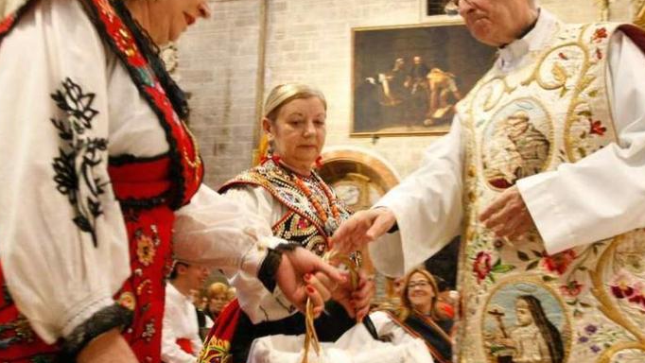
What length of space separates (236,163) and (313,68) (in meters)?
2.30

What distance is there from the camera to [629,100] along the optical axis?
6.36 feet

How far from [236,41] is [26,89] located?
1059cm

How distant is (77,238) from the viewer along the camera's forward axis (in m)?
1.06

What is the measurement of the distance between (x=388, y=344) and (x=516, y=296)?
0.90m

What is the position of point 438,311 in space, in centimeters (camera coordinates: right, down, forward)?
(113, 128, 602)

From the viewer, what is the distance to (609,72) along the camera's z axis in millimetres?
2070

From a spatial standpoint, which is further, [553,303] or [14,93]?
[553,303]

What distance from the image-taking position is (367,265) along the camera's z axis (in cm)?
343

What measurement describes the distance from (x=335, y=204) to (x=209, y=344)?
958mm

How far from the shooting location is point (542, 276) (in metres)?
1.91

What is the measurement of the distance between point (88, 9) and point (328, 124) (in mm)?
9693

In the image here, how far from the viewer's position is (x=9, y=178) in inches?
41.3

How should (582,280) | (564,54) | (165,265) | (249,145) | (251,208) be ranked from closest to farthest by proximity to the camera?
(165,265) < (582,280) < (564,54) < (251,208) < (249,145)

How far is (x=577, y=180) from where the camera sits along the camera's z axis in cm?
186

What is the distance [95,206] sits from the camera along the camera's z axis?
1114 mm

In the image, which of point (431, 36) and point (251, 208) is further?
point (431, 36)

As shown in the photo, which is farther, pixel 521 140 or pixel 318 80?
pixel 318 80

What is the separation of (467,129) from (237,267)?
103cm

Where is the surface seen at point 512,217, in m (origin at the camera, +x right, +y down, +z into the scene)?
(0.58, 0.11, 1.90)

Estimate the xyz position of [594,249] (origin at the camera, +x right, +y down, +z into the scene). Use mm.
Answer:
(815, 204, 1872)

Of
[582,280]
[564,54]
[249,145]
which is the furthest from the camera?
[249,145]

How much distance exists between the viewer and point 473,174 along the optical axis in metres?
2.24
